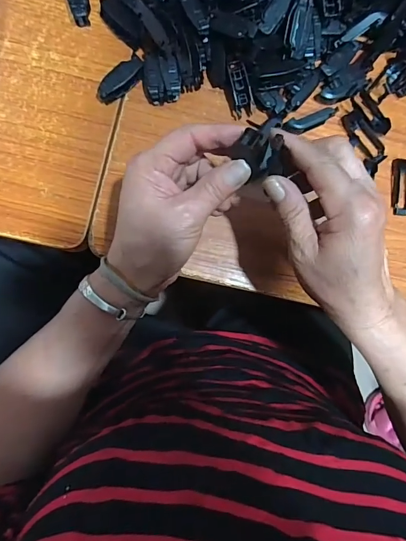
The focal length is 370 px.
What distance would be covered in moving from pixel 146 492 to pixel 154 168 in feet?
0.647

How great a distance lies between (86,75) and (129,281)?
0.217 metres

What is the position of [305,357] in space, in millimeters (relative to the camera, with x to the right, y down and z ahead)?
(125, 106, 450)

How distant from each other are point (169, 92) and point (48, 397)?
27.3 centimetres

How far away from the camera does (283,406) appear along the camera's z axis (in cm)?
30.5

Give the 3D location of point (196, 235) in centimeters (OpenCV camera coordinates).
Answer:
(-0.4, -2.5, 26.3)

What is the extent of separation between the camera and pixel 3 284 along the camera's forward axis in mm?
460

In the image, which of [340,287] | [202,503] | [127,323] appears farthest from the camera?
[127,323]

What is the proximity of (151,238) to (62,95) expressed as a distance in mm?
194

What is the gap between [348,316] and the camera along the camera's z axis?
9.91 inches

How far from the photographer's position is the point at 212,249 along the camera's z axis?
349mm

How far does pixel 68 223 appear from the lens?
1.122ft

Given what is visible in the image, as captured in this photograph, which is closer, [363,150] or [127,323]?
[127,323]

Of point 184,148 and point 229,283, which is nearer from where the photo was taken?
point 184,148

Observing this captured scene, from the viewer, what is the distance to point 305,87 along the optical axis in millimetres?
348

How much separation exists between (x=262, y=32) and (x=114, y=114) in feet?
0.509

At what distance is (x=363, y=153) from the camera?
13.90 inches

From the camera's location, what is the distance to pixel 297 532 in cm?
19.8

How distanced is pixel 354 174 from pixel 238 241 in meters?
0.132

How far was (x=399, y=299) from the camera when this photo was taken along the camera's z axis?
263 mm

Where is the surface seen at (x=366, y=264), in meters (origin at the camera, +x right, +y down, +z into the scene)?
(0.104, -0.004, 0.231)

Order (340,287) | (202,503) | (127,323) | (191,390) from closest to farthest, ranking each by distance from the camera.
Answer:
1. (202,503)
2. (340,287)
3. (127,323)
4. (191,390)

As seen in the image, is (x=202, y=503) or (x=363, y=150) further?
(x=363, y=150)
